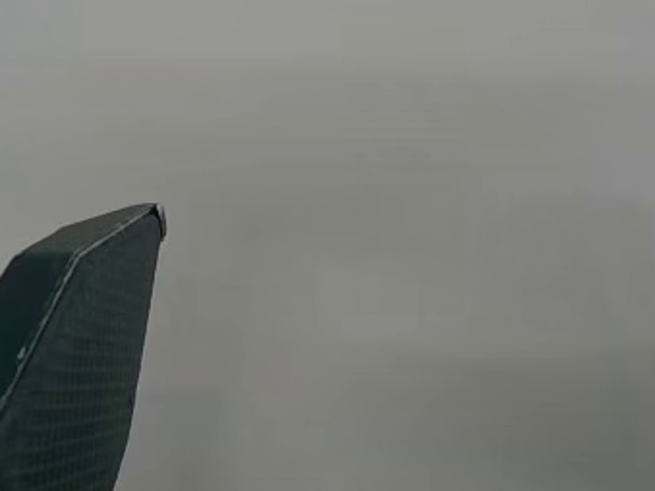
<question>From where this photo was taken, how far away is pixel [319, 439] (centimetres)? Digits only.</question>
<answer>11</answer>
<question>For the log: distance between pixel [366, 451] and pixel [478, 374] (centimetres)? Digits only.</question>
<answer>2</answer>
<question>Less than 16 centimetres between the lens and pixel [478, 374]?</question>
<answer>Yes.</answer>
